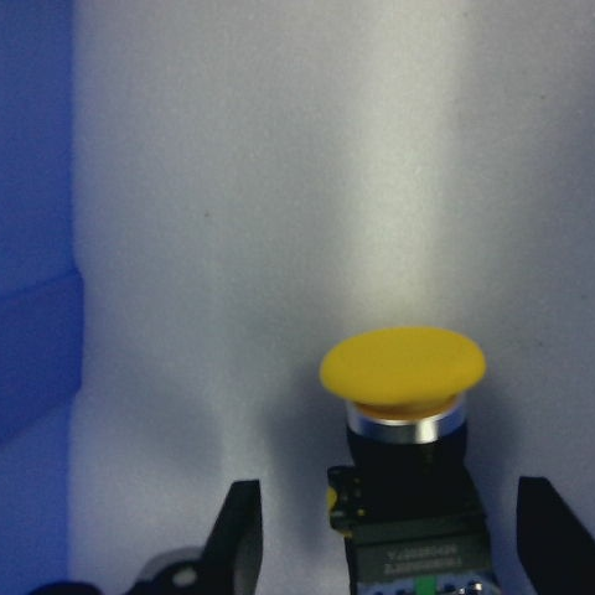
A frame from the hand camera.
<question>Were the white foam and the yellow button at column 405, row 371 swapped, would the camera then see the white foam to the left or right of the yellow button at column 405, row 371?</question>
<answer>right</answer>
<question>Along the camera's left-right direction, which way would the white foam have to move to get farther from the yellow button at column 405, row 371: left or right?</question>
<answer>left</answer>
